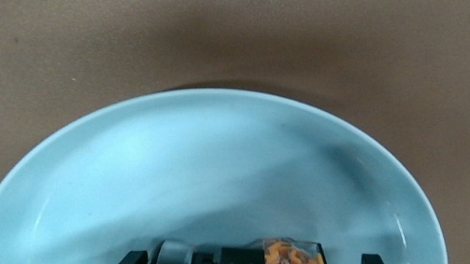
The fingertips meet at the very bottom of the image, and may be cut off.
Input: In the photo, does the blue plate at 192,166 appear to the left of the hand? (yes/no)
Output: Yes
